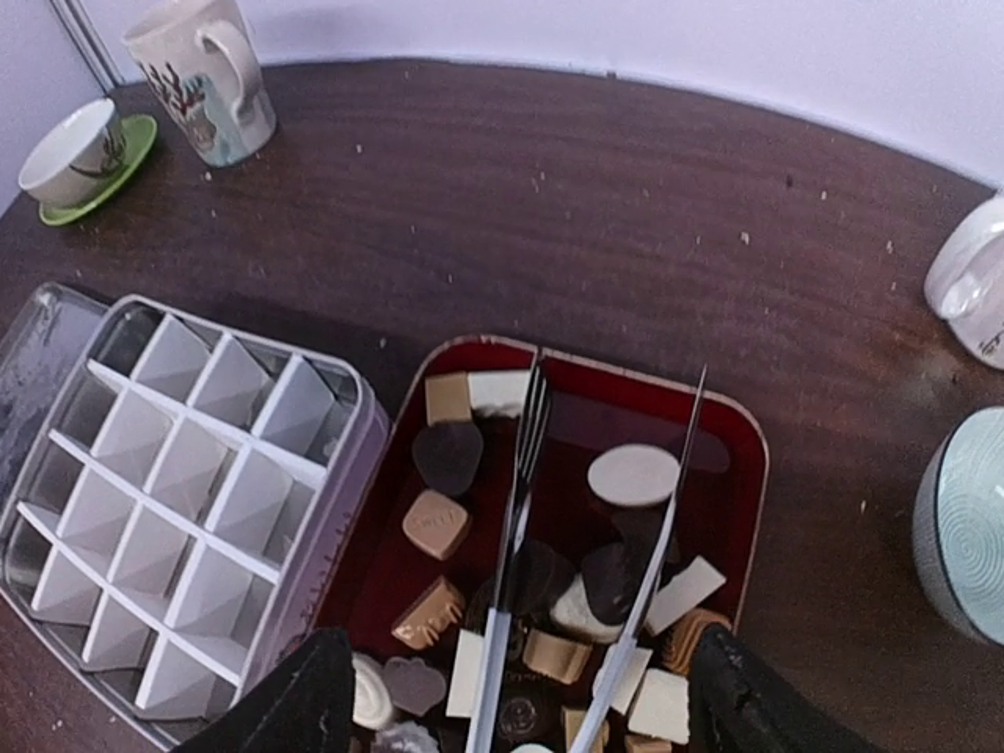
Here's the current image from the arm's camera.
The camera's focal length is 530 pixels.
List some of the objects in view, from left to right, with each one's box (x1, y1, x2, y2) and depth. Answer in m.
- clear plastic compartment tray: [0, 296, 387, 747], 0.211 m
- green saucer: [39, 115, 157, 226], 0.409 m
- white floral mug: [124, 0, 276, 166], 0.284 m
- red tray: [314, 336, 769, 704], 0.254 m
- chocolate candy: [383, 657, 447, 717], 0.185 m
- chocolate candy: [392, 577, 464, 651], 0.198 m
- chocolate candy: [402, 489, 471, 562], 0.223 m
- chocolate candy: [413, 422, 483, 499], 0.229 m
- chocolate candy: [425, 372, 472, 425], 0.242 m
- chocolate candy: [496, 682, 558, 744], 0.177 m
- chocolate candy: [522, 629, 591, 686], 0.182 m
- chocolate candy: [549, 576, 623, 643], 0.194 m
- chocolate candy: [562, 708, 610, 753], 0.172 m
- chocolate candy: [582, 543, 643, 626], 0.190 m

